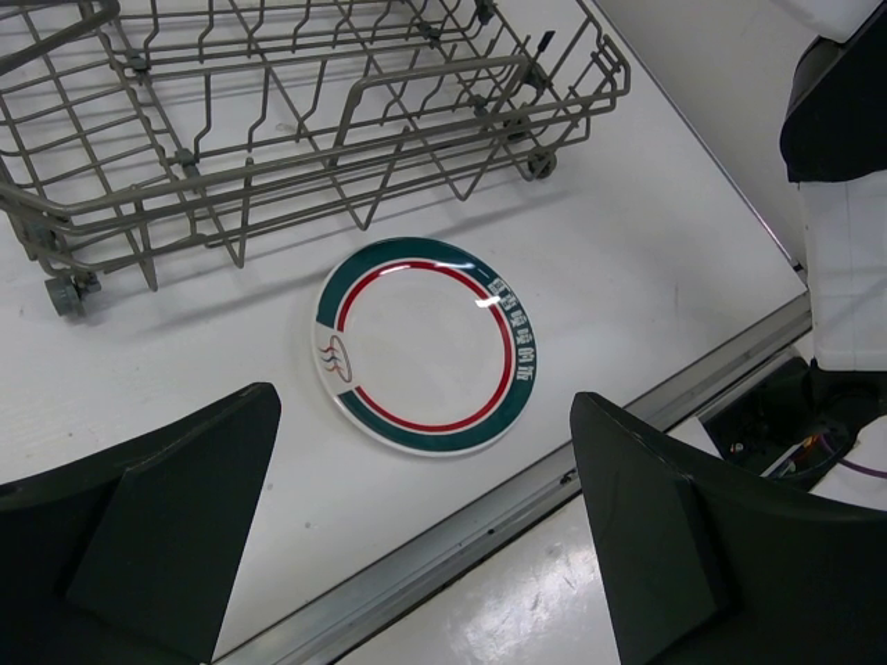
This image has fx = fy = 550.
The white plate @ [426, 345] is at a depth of 47.2 centimetres.
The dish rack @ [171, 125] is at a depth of 46.2 centimetres.
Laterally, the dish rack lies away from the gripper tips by 23.0 centimetres left.
